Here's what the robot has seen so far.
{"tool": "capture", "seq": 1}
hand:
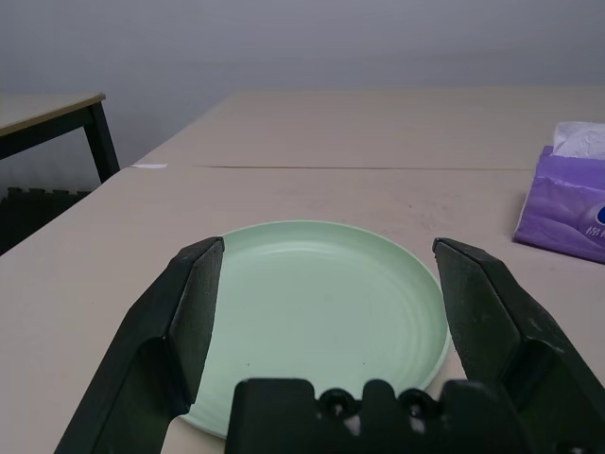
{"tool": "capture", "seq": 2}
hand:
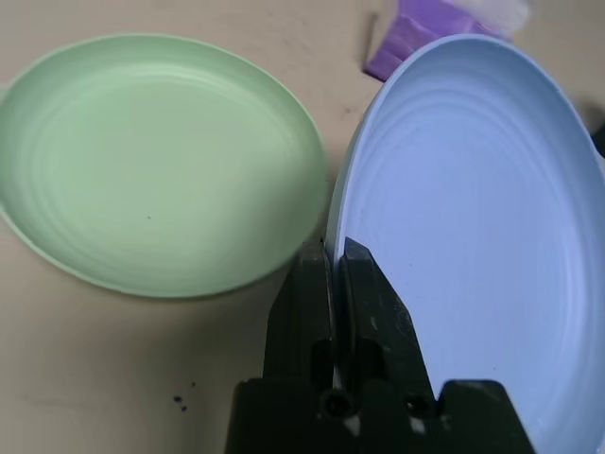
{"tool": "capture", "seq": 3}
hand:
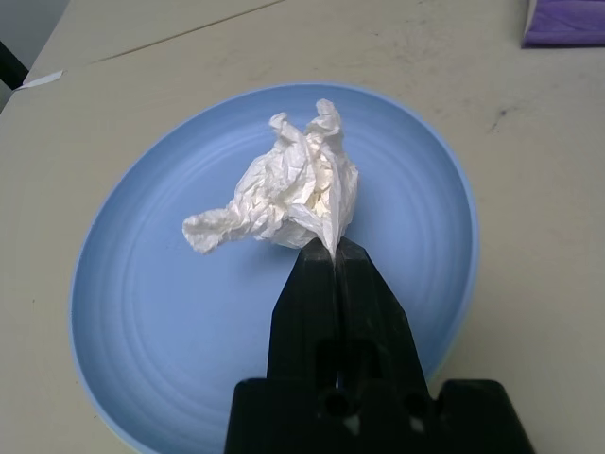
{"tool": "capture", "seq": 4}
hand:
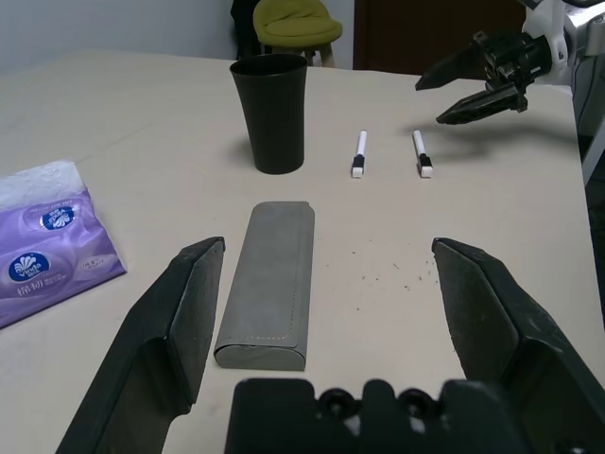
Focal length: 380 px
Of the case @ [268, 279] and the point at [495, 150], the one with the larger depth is the point at [495, 150].
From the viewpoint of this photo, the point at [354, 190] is 15.7 inches away.
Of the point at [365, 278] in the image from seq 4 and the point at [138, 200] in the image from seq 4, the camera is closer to the point at [365, 278] in the image from seq 4.
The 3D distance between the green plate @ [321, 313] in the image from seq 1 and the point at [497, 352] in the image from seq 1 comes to 6.8 inches.
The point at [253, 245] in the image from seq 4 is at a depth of 11.7 inches.
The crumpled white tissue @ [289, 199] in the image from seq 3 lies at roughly 4.8 inches from the camera.
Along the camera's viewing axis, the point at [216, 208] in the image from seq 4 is 15.3 inches out.
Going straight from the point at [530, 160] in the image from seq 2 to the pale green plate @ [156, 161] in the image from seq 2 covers 8.5 inches.
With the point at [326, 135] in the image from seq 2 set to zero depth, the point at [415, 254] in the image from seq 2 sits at -5.9 inches.
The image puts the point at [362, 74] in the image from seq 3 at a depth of 10.6 inches.
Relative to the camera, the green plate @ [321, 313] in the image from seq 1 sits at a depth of 9.9 inches.
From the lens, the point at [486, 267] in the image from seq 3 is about 6.6 inches away.
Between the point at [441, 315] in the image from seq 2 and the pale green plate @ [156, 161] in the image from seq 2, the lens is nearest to the point at [441, 315] in the image from seq 2.
